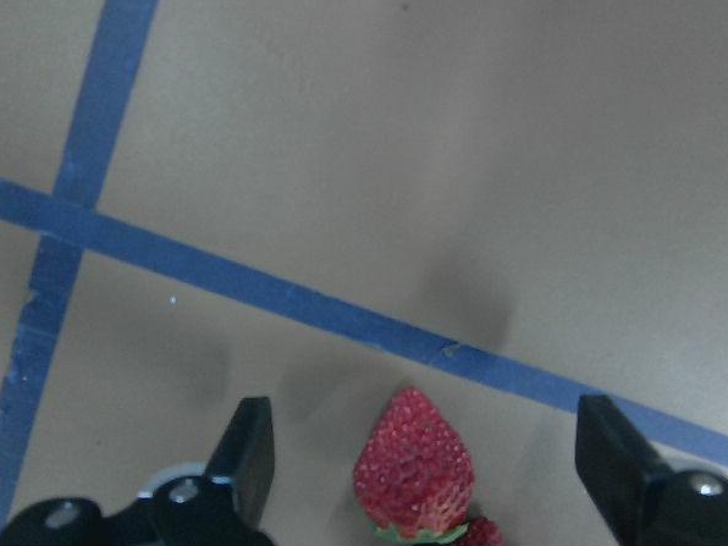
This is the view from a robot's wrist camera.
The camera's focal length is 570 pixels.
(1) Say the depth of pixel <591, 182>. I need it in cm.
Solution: Estimated at 14.1cm.
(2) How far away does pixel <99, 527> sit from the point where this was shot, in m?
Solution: It's about 0.101m away.
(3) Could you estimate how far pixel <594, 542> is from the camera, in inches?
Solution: The depth is 7.3in.
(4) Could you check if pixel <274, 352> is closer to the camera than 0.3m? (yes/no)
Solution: yes
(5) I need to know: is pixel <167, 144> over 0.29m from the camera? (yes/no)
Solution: no
